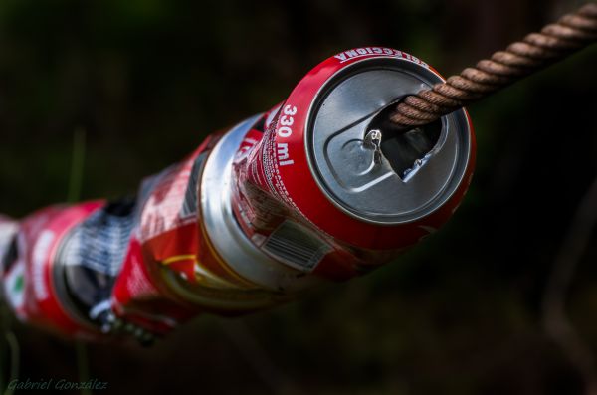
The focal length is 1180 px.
How wide should I open the fingers to get around the can lid?
Answer: ~2.1 inches
Width across the can rim, please.
Answer: ~2.1 inches
distance from camera to the can rim?
Answer: ~14.7 inches
What's the distance from my viewpoint to the can lid?
Answer: ~14.4 inches
